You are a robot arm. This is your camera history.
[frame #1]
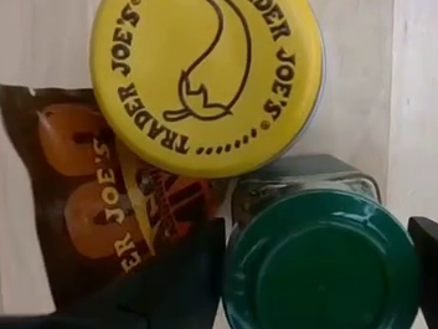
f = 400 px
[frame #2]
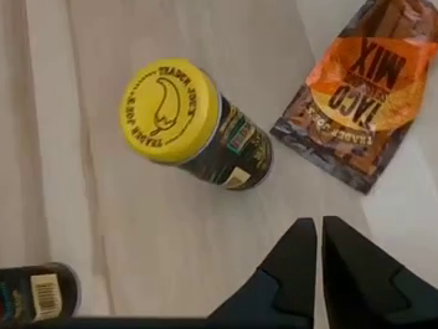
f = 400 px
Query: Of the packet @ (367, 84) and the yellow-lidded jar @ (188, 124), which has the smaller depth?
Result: The yellow-lidded jar
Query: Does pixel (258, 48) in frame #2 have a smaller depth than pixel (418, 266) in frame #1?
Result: No
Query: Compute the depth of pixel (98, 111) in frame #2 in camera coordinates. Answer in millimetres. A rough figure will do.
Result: Roughly 340 millimetres
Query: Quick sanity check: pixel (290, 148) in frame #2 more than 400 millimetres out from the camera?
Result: No
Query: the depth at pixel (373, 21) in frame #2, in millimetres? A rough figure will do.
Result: Roughly 241 millimetres
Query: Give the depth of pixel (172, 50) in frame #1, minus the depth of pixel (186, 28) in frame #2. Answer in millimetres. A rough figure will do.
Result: -244 millimetres
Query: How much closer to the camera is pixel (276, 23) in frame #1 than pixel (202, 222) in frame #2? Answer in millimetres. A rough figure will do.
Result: 207 millimetres
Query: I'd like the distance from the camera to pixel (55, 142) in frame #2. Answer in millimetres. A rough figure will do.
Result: Roughly 349 millimetres
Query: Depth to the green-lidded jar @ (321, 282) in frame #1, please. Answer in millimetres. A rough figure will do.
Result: Roughly 84 millimetres
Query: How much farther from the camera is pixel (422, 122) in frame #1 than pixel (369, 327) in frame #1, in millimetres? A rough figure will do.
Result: Roughly 93 millimetres
